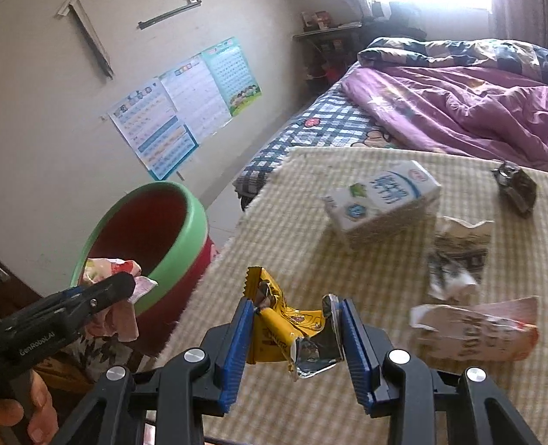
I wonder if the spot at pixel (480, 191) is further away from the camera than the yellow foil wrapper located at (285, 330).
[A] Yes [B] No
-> A
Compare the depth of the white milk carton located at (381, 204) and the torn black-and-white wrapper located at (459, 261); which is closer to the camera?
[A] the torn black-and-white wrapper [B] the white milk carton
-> A
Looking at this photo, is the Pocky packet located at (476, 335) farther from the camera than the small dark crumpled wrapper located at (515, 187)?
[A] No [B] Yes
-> A
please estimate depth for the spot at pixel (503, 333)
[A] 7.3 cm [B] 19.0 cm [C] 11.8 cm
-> C
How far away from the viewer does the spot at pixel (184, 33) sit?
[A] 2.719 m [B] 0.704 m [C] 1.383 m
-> C
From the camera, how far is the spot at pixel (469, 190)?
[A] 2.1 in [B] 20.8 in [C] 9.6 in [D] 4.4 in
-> C
